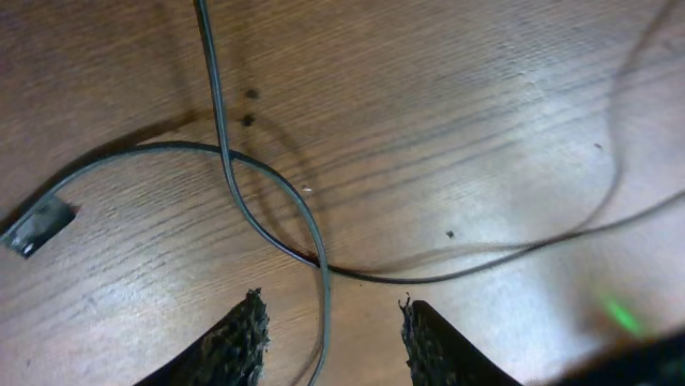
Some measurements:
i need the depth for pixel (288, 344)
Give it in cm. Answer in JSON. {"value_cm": 23.0}
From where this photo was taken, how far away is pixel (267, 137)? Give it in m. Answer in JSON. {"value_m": 0.153}
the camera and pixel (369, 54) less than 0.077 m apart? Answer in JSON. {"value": false}
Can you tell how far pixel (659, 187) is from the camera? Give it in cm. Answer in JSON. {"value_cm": 23.1}
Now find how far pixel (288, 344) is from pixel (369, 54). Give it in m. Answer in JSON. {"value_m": 0.185}
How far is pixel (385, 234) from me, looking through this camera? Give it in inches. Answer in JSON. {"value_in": 7.8}
